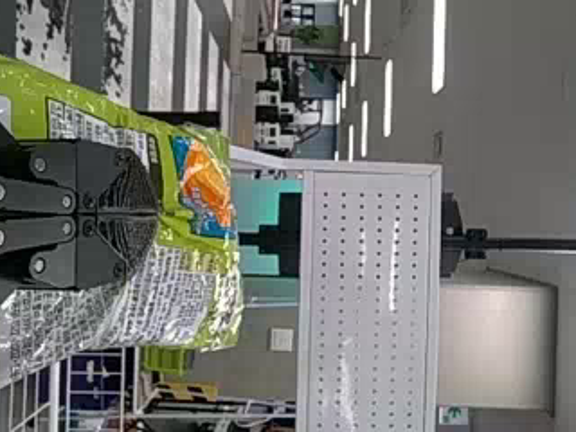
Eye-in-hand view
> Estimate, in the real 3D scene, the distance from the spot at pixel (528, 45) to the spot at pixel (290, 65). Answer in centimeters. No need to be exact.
658 cm.
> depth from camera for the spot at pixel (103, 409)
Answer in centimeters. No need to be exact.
171 cm.
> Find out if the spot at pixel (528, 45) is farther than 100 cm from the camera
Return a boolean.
True
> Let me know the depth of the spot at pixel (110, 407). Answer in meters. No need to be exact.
1.71 m.
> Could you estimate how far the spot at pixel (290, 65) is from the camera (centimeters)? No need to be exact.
867 cm.
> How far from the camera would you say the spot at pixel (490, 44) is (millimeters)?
3202 mm.
